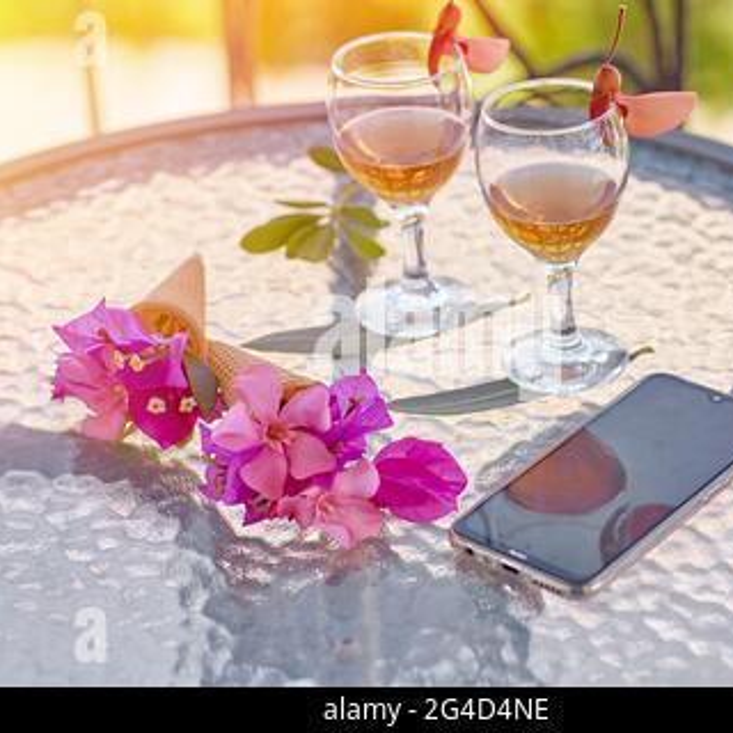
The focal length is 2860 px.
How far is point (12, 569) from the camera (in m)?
1.256
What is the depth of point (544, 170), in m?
1.343
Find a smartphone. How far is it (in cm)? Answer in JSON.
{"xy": [617, 484], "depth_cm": 127.6}
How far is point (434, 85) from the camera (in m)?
1.403
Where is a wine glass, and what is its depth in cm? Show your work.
Position in the image: (555, 214)
Edges: (544, 79), (569, 392)
Size in pixels = √((569 − 544)² + (392 − 79)²) = 314 px
Actual size ≈ 14.8 cm
Depth = focal length × actual size ÷ size in pixels = 2860 × 14.8 ÷ 314 = 134.8 cm
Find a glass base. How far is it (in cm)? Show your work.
Position in the image: (564, 363)
Edges: (507, 367), (626, 358)
Size in pixels = √((626 − 507)² + (367 − 358)²) = 119 px
Actual size ≈ 5.8 cm
Depth = focal length × actual size ÷ size in pixels = 2860 × 5.8 ÷ 119 = 139.4 cm
